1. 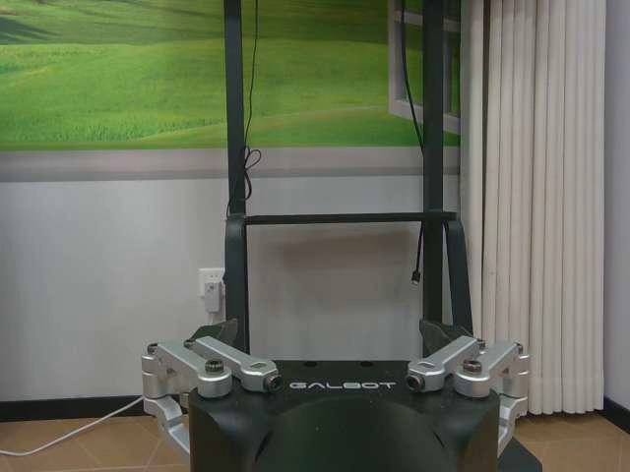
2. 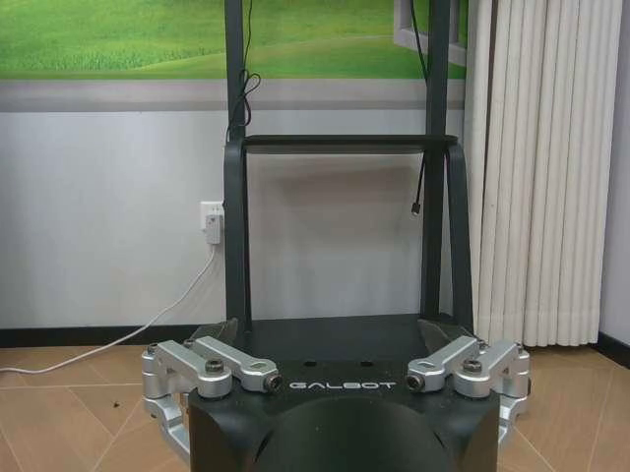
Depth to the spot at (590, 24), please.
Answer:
The camera sees the spot at (590, 24) at a depth of 95.5 centimetres.
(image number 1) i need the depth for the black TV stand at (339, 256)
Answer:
The black TV stand at (339, 256) has a depth from the camera of 114.2 centimetres.
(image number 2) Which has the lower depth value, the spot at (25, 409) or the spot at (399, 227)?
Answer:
In the depth comparison of the spot at (25, 409) and the spot at (399, 227), the closer one is the spot at (25, 409).
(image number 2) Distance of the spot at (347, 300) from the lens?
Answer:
The distance from the camera to the spot at (347, 300) is 119.2 centimetres.
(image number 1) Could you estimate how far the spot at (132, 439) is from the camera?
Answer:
Measured from the camera, the spot at (132, 439) is 101.4 centimetres away.
